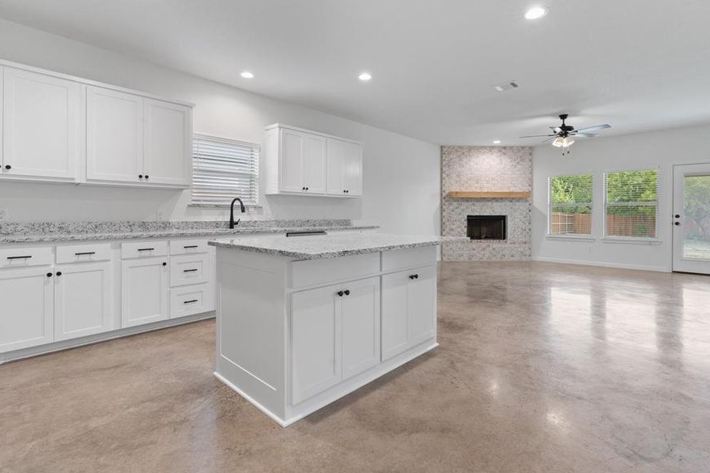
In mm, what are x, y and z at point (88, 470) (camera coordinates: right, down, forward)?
(-1142, 1004, 1536)

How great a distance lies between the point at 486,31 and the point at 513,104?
2415 mm

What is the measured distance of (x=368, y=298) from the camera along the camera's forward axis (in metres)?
2.30

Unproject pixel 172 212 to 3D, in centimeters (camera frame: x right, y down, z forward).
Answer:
(-209, -27, 409)

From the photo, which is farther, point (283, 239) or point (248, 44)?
point (248, 44)

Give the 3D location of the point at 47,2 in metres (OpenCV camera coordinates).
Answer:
(-2.42, -1.85, 2.83)

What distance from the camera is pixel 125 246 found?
3.16 meters

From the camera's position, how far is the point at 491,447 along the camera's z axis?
171 cm

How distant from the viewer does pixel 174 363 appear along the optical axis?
8.80ft

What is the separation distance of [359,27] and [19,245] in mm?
3224

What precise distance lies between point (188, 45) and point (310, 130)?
6.83 feet

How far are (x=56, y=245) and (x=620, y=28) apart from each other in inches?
201

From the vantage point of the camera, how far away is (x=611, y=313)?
4.01 metres

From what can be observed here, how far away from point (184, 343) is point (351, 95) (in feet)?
12.2

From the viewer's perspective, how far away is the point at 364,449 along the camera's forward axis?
1690 mm

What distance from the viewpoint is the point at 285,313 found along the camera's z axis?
1.86m

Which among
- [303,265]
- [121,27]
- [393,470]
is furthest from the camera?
[121,27]

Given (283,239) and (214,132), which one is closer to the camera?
(283,239)

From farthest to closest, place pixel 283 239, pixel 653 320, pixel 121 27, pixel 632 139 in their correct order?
pixel 632 139, pixel 653 320, pixel 121 27, pixel 283 239

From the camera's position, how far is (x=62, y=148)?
122 inches

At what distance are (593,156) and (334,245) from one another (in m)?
7.93

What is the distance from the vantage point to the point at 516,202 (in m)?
8.66

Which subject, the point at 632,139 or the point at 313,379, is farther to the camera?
the point at 632,139
